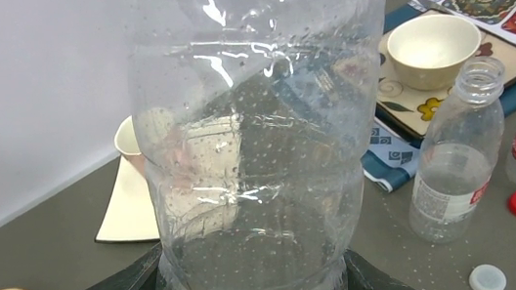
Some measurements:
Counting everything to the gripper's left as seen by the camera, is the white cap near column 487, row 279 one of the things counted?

no

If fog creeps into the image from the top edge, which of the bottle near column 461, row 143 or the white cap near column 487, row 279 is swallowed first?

the bottle

